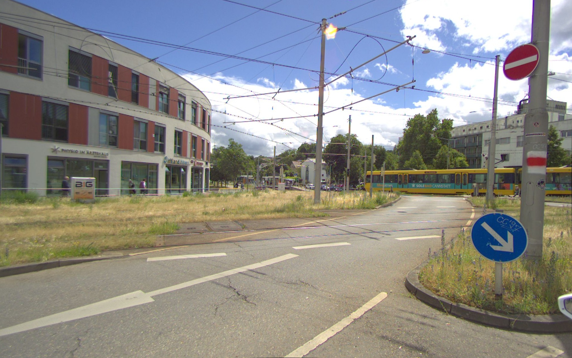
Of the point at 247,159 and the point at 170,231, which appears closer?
the point at 170,231

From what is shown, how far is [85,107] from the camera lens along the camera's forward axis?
897 inches

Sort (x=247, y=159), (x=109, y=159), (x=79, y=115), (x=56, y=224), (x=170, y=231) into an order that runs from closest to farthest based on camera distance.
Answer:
(x=170, y=231), (x=56, y=224), (x=79, y=115), (x=109, y=159), (x=247, y=159)

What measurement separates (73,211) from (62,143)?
1302 centimetres

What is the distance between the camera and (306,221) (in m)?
10.3

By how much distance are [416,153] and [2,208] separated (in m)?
67.6

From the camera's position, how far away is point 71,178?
16283 millimetres

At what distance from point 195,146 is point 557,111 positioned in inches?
3173

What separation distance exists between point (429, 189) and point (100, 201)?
3743 cm

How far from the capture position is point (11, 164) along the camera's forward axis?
19.4 meters

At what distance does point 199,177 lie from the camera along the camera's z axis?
133 feet

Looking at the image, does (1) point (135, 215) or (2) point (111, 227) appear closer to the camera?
(2) point (111, 227)

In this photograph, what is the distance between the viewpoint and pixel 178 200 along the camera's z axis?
16.3 metres

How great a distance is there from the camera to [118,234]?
773cm

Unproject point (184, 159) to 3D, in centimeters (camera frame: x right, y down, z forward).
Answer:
(-1211, -241, 3435)

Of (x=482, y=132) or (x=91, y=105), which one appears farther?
(x=482, y=132)

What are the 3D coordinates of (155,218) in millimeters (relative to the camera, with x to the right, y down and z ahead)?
(-4511, 1228, 9937)

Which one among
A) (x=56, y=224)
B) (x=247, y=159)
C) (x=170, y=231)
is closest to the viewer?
(x=170, y=231)

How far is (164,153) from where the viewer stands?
30.5m

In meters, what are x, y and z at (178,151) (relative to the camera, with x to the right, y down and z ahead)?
(-12.44, -3.25, 33.36)

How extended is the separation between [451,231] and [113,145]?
26.0m

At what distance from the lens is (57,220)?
9.77m

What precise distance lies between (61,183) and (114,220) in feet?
40.1
